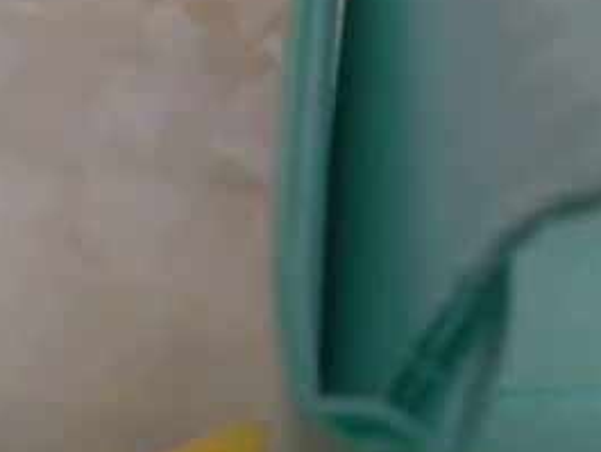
Work out how far point 250,289 is from the camera's viewpoint.
around 0.144 metres
How far does the camera sit from point 112,371?
around 0.136 metres
Estimate the camera's range to point 164,260.
around 0.144 metres
How far do you reckon point 112,371 is from point 572,441?
around 0.068 metres
Which one is less deep in the scene, point 572,441 or point 46,51?
point 572,441
how far is it point 46,51 to point 184,230
around 0.043 metres
For this image, determine the depth of point 241,239.
around 0.147 metres
the depth at point 184,230?
around 0.147 metres
